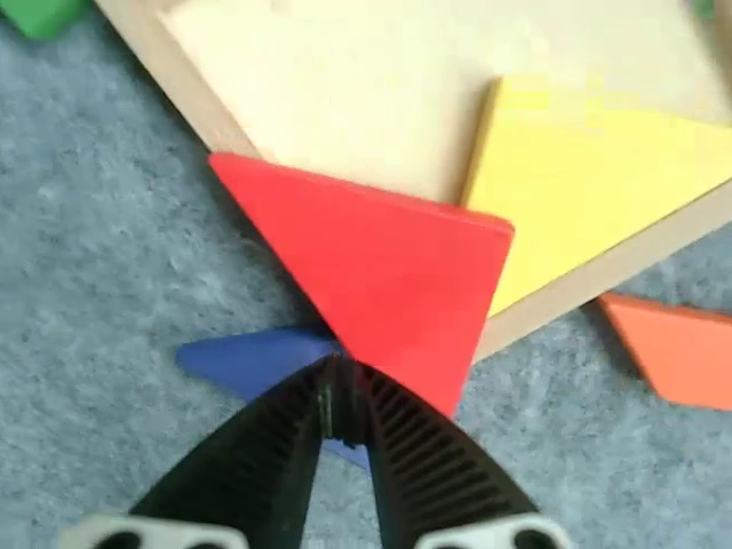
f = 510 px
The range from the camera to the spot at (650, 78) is 119 mm.
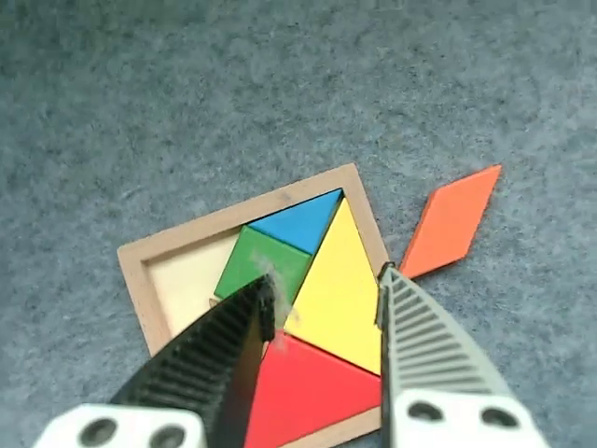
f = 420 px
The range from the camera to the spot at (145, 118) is 213 mm.
